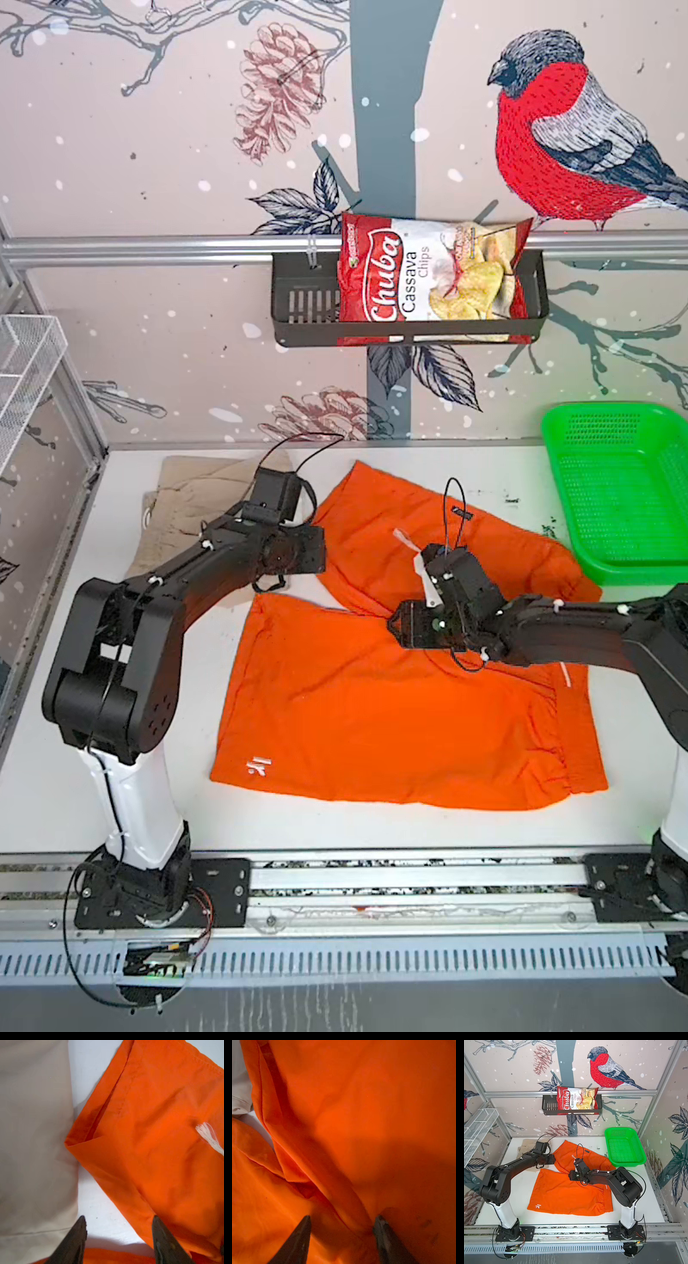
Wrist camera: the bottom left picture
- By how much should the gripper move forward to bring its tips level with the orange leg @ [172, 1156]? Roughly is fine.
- about 0.09 m
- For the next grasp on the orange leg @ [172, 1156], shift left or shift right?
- right
